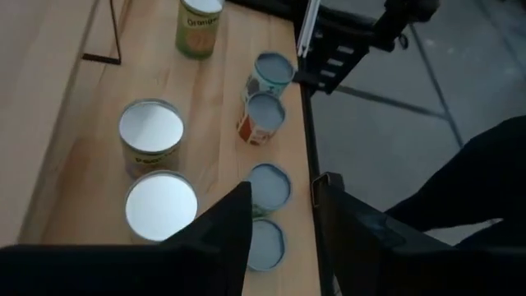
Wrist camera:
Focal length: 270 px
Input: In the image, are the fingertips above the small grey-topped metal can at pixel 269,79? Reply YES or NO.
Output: NO.
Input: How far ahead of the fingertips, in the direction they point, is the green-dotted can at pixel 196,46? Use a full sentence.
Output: Along the tool axis, the green-dotted can at pixel 196,46 sits beyond the tool tip by 378 millimetres.
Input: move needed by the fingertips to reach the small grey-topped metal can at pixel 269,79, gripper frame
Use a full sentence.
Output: The gripper-frame move from the fingertips to the small grey-topped metal can at pixel 269,79 is 5 millimetres to the left, 20 millimetres up and 309 millimetres forward.
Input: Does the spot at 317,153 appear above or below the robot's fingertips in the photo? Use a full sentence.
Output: In the photo, the spot at 317,153 is above the robot's fingertips.
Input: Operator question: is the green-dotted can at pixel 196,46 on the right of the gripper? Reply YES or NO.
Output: NO
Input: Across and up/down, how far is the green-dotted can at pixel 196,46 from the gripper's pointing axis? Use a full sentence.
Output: Aligning the claw with the green-dotted can at pixel 196,46 in the tool frame takes 126 millimetres to the left and 67 millimetres up.
